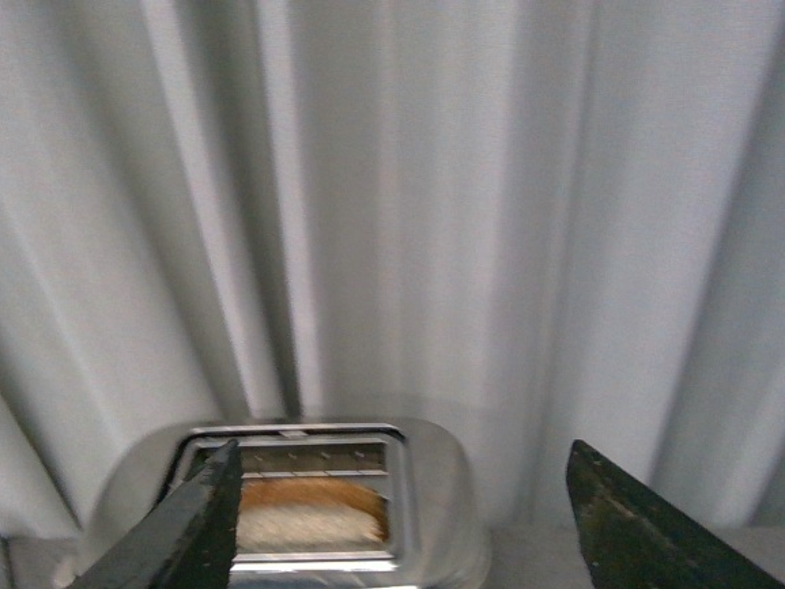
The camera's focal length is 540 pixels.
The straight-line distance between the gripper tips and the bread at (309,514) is 22.3cm.
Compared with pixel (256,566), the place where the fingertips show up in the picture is higher.
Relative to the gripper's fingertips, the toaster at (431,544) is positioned 3.9cm to the right, 19.2cm down and 13.3cm forward.
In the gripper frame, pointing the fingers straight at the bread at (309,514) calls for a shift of 3.2cm to the left and 17.2cm down.
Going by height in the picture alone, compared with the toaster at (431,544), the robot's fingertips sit higher.
